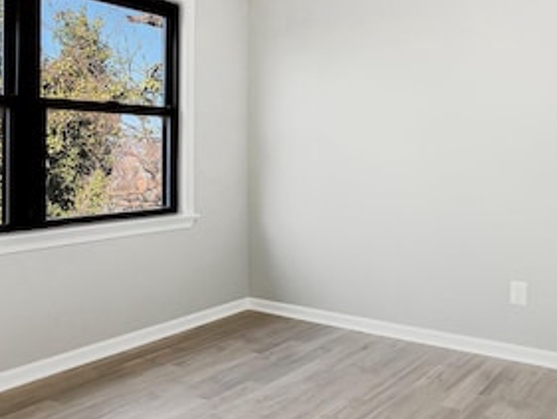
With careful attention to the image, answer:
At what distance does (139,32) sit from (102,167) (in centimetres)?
93

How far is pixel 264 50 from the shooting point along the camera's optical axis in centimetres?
433

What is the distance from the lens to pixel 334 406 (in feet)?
9.38

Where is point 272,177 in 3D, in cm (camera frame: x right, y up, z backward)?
(-2, 25, -438)

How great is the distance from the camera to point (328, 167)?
4.04 m

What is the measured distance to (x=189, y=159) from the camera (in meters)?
4.11

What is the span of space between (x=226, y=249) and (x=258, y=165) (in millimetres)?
671

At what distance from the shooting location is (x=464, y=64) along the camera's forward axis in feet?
10.8

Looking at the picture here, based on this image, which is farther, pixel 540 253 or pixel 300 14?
pixel 300 14

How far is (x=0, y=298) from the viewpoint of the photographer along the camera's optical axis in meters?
3.24

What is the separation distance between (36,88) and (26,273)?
3.27 feet

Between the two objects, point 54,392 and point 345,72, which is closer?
point 54,392

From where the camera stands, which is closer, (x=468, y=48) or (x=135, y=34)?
(x=468, y=48)

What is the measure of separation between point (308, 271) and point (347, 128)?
1.08m

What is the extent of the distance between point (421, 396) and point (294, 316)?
154cm

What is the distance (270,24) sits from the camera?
4280mm

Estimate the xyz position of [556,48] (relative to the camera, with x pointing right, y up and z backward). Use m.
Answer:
(1.55, 0.90, -2.92)

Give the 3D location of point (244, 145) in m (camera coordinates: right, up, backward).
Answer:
(-0.24, 0.51, -4.52)

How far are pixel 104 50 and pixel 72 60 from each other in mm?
233

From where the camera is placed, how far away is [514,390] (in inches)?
114

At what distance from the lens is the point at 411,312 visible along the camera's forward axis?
3.70m

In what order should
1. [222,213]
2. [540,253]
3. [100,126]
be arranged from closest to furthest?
[540,253] < [100,126] < [222,213]

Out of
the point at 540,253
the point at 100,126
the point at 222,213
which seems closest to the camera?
the point at 540,253
